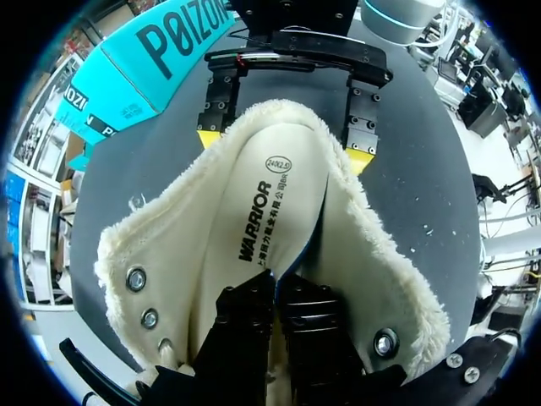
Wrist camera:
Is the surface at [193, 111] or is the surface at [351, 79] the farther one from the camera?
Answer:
surface at [193, 111]
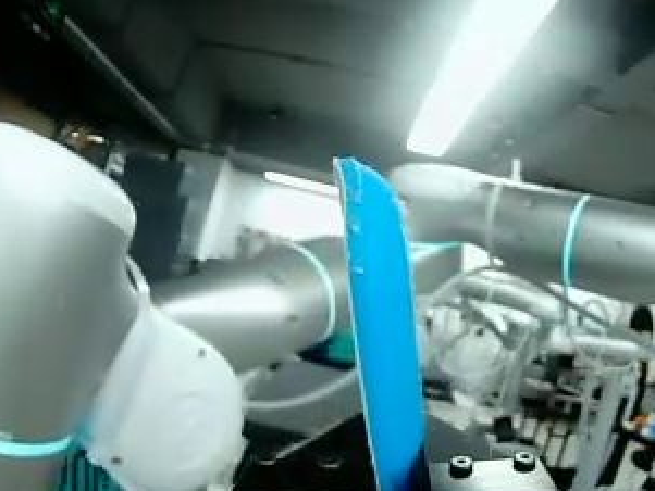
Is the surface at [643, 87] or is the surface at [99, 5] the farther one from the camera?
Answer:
surface at [99, 5]
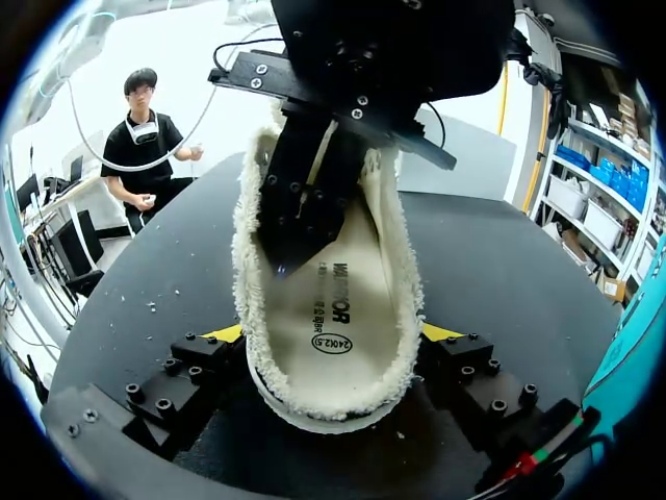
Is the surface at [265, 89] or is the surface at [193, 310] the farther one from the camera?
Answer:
surface at [193, 310]
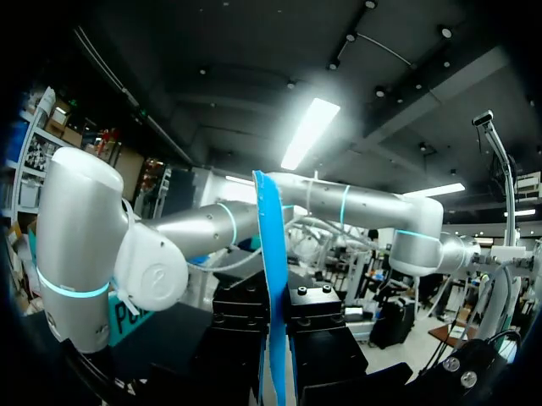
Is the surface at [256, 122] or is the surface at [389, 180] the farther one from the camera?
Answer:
surface at [389, 180]
